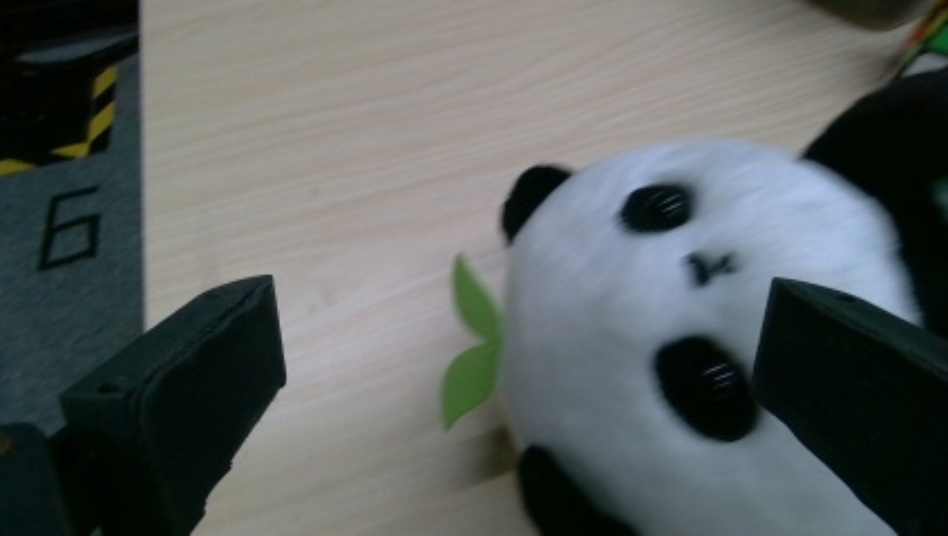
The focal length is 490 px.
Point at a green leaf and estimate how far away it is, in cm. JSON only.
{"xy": [466, 387], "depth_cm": 21.0}
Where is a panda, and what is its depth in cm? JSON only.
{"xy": [593, 376], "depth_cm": 11.9}
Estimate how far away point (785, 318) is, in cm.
7.7
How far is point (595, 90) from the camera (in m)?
0.31
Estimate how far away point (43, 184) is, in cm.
109.0
